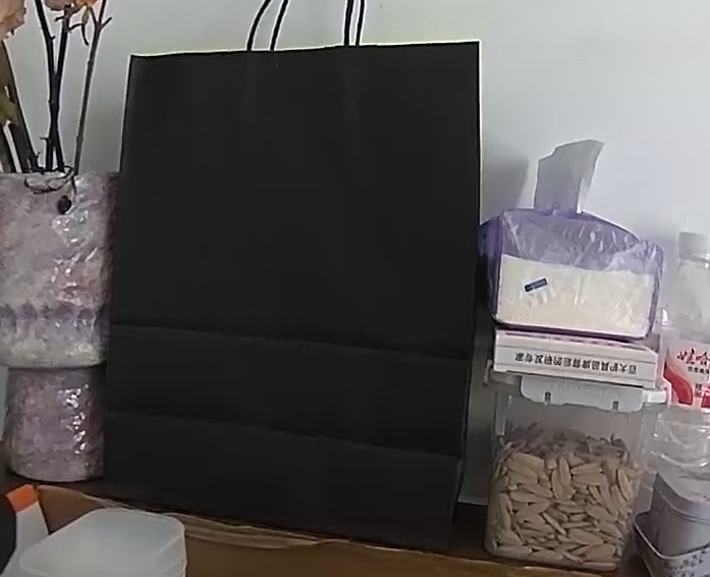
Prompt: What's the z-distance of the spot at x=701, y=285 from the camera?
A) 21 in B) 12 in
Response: A) 21 in

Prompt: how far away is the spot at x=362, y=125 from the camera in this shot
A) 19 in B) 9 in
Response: A) 19 in

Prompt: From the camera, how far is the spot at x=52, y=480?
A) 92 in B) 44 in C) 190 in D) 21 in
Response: D) 21 in

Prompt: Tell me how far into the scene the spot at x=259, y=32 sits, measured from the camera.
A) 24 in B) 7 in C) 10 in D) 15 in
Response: A) 24 in

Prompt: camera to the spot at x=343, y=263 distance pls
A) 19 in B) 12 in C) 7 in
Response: A) 19 in

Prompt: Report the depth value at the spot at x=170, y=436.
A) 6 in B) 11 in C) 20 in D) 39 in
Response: C) 20 in

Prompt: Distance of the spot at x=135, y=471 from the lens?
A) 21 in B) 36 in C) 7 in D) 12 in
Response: A) 21 in

